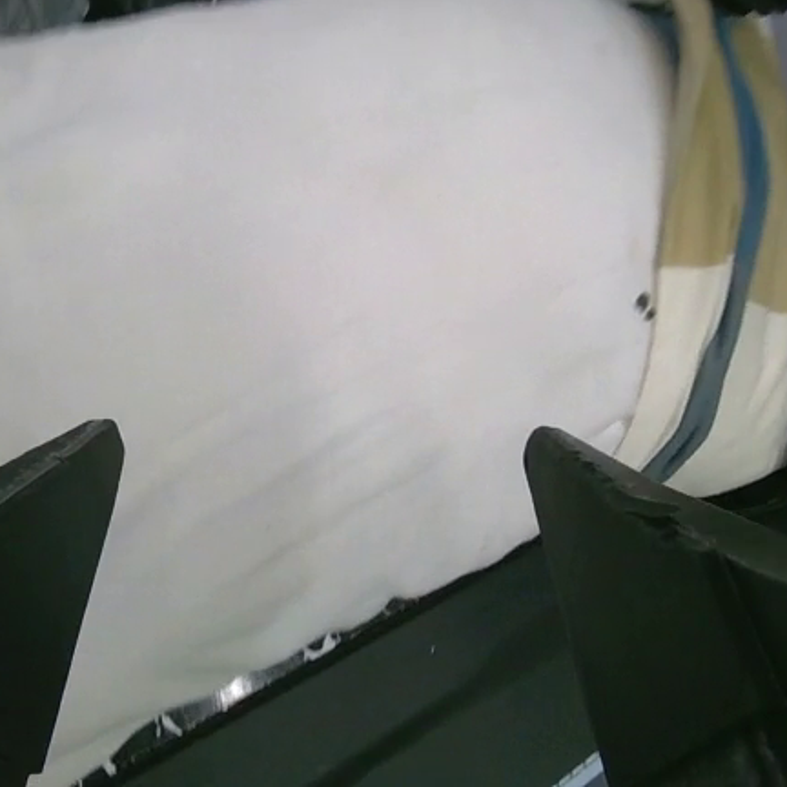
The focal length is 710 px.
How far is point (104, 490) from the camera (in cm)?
14.3
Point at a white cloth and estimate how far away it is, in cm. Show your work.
Position in the image: (319, 235)
Edges: (186, 8), (234, 674)
Apparent span = sqrt((234 - 186)^2 + (674 - 8)^2) = 668 px
True span: about 25.9 cm
Distance from the camera = focal length * true span / apparent span = 710 * 25.9 / 668 = 27.5 cm
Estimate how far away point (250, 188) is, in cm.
25.8
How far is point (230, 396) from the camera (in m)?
0.244
